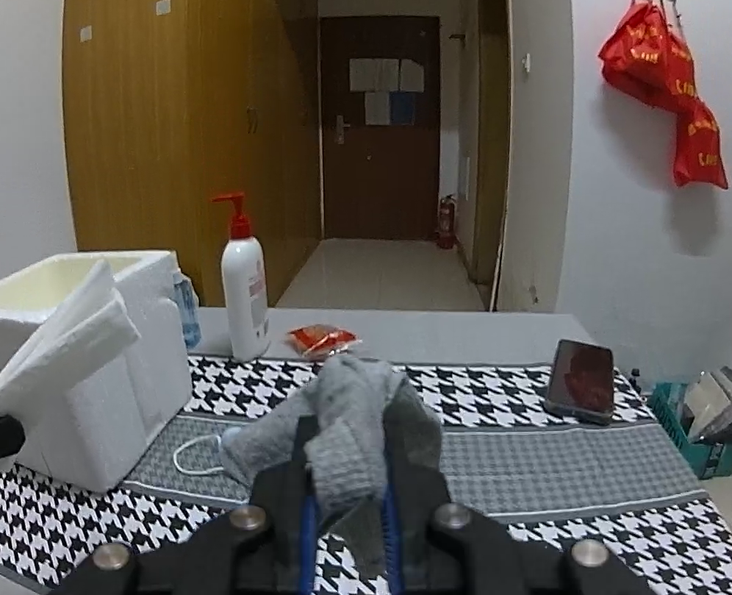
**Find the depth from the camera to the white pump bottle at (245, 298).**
Approximately 51.0 centimeters.

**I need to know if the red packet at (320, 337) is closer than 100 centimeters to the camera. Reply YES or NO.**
YES.

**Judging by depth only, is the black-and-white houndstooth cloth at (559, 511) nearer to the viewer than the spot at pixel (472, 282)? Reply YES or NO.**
YES.

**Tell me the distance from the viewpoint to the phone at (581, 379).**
Approximately 46.8 centimeters.

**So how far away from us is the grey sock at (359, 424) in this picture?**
Approximately 9.8 centimeters.

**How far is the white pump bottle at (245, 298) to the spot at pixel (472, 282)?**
Approximately 271.8 centimeters.

